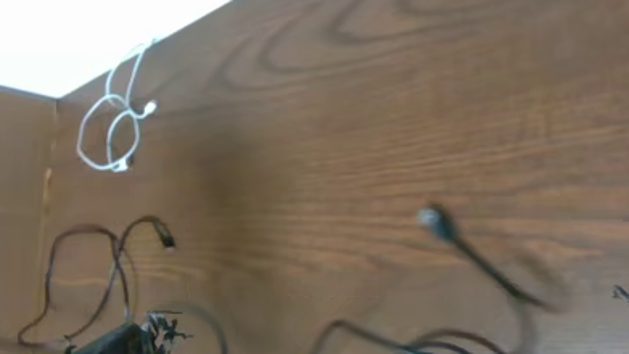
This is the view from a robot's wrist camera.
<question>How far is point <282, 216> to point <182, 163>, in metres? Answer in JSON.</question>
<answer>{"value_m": 0.215}</answer>
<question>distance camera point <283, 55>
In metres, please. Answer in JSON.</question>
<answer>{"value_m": 0.597}</answer>
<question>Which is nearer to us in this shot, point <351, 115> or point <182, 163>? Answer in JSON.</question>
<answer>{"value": "point <351, 115>"}</answer>
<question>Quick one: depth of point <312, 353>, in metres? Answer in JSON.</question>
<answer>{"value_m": 0.509}</answer>
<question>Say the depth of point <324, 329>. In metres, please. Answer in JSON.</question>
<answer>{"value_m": 0.503}</answer>
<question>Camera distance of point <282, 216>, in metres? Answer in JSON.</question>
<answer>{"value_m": 0.565}</answer>
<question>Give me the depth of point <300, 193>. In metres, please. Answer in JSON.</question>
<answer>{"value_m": 0.551}</answer>
